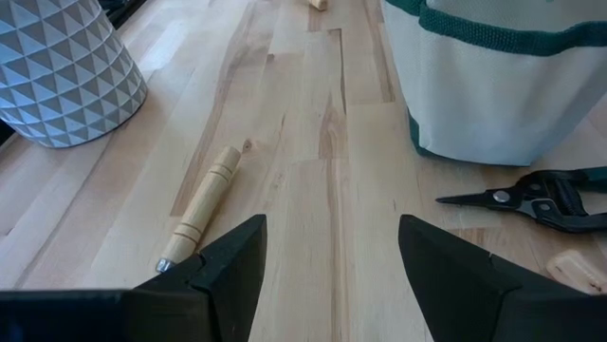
Input: Tell me the sideways distance I'd have to cover to line up with the white patterned plant pot at (72, 85).
Output: 21.3 centimetres left
Input: Which way should the end effector shift to line up with the wooden handle at (188, 232), left or right?
Output: left
Input: how far till the fingertips are even with the wooden handle at (188, 232)
Output: 7.3 centimetres
